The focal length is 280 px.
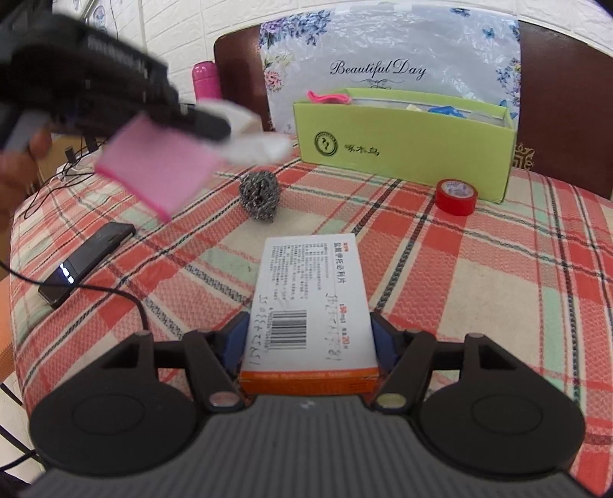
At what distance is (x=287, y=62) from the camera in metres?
0.47

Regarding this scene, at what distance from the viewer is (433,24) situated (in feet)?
0.99

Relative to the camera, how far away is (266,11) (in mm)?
445

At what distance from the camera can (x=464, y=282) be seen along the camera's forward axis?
190mm

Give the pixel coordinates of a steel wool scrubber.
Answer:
(259,195)

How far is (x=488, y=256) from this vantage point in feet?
0.69

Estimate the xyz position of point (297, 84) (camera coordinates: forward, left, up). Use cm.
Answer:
(49.2, 1.8, 31.9)

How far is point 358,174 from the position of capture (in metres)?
0.35

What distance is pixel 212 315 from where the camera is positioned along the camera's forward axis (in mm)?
189

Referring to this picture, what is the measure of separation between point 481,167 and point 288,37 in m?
0.43

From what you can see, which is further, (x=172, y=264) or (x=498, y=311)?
(x=172, y=264)

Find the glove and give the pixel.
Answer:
(261, 147)

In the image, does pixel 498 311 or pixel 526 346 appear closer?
pixel 526 346

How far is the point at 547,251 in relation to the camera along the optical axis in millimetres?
200

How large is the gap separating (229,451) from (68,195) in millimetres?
707

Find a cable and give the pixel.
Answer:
[116,291]

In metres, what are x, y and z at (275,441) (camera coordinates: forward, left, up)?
(0.044, 0.006, -0.036)

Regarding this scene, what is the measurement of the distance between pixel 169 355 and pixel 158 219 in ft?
0.93

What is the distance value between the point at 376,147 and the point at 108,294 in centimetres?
32.8

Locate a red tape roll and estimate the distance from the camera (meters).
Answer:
[456, 196], 0.255 meters

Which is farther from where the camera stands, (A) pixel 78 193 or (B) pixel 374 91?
(A) pixel 78 193
